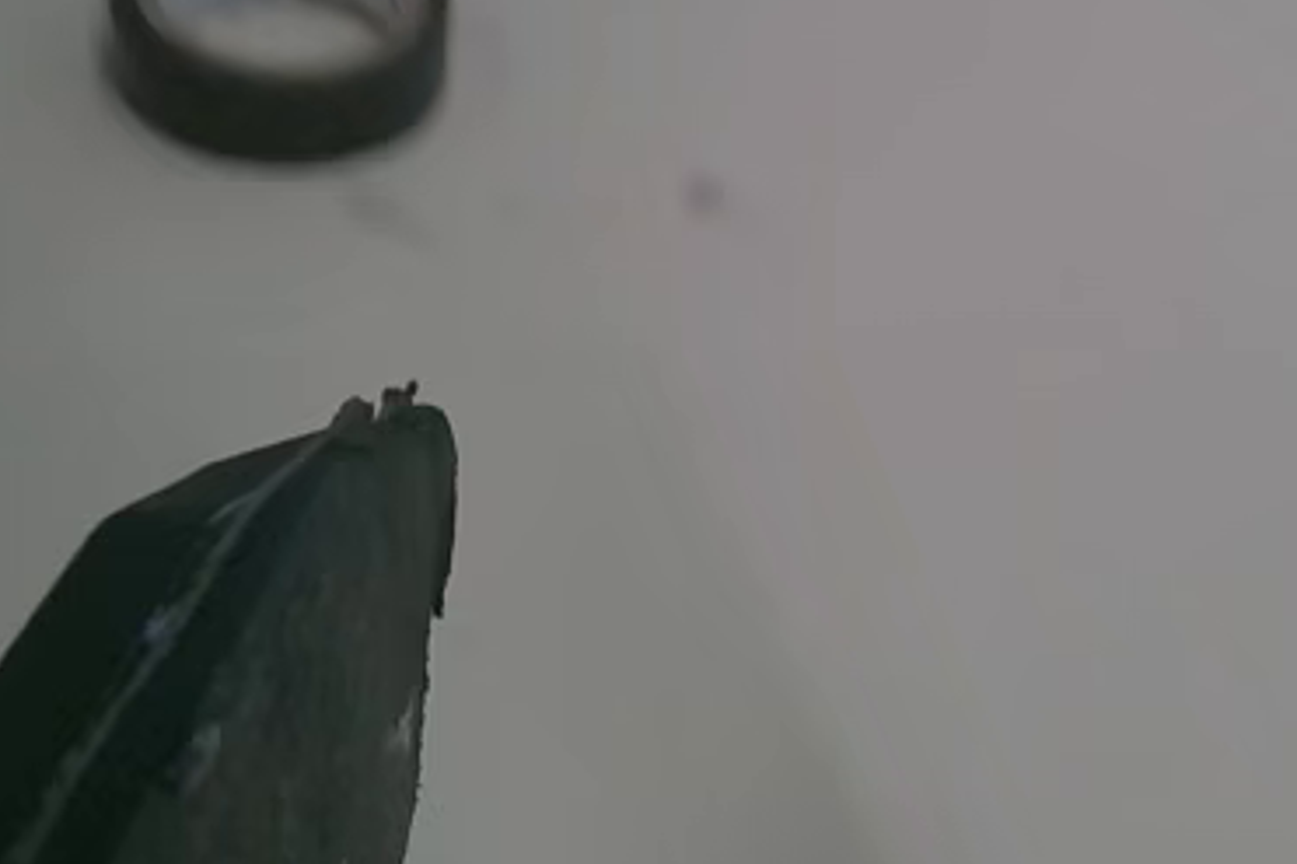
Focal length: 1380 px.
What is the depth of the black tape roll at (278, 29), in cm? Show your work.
True size ≈ 5.1 cm
Edges: (113, 29), (445, 29)
Size in pixels = 445 − 113 = 332 px
Distance from the camera = focal length × true size / size in pixels = 1380 × 5.1 / 332 = 21.2 cm
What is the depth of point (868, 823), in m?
0.157
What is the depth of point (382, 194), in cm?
21.8
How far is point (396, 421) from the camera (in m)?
0.094
